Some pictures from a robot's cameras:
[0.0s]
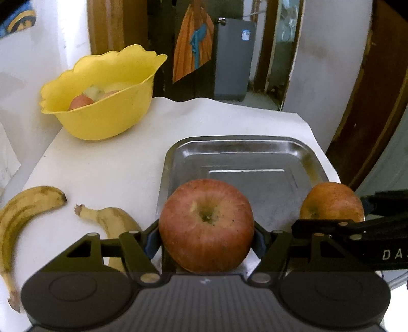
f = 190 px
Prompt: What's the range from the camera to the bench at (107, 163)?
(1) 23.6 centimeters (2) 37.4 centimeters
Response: 1

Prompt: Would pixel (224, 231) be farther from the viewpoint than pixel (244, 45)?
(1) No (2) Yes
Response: 1

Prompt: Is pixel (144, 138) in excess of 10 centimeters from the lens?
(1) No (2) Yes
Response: 2

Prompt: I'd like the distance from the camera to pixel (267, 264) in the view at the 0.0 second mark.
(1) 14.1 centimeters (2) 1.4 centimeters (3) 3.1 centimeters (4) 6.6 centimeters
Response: 4

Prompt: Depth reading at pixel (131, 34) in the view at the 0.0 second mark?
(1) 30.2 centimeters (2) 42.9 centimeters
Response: 1

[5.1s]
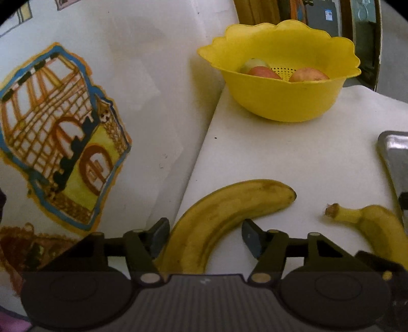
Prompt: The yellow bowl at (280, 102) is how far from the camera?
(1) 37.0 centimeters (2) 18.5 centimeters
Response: 2

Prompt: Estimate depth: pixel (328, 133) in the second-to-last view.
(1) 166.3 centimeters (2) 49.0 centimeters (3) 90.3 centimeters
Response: 3

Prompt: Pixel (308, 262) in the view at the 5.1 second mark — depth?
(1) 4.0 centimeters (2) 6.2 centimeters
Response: 2

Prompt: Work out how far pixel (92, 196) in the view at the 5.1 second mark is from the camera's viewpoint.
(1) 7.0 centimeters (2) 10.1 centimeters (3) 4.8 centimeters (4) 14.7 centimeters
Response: 2

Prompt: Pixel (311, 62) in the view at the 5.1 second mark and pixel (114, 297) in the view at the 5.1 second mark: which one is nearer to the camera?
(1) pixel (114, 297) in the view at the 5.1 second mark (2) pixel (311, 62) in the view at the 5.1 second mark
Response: 1

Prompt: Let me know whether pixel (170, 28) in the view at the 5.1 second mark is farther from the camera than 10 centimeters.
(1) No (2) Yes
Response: 2

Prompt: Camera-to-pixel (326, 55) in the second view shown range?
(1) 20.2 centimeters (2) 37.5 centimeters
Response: 1

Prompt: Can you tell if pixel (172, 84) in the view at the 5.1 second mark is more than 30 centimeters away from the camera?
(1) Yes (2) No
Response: 2

